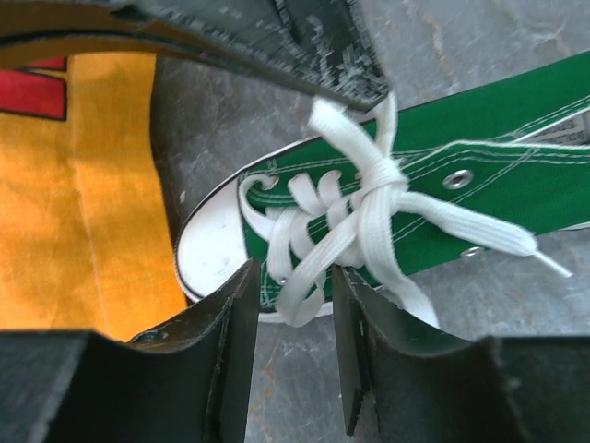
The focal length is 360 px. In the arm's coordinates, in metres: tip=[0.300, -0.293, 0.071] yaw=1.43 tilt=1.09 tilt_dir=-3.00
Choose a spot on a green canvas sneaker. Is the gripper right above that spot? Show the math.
Green canvas sneaker: pixel (484, 168)
Going straight down, the gripper lands at: (296, 267)
Gap right in the image ~ 0.072 m
Gap up in the image ~ 0.031 m
Image right, in the arm's axes = (cos(yaw), sin(yaw)) = (cos(1.43), sin(1.43)) = (0.140, 0.990)
Image up, in the arm's axes = (-sin(yaw), cos(yaw)) = (-0.990, 0.140)
Move = gap right * image right + gap up * image up = 0.072 * (0.140, 0.990) + 0.031 * (-0.990, 0.140) = (-0.021, 0.076) m
Goal = tip + move = (0.300, -0.293) + (-0.021, 0.076) = (0.279, -0.217) m
Length of the move = sqrt((-0.021)**2 + 0.076**2) = 0.079 m
Lined up (within 0.02 m)? 0.079 >= 0.02, so no
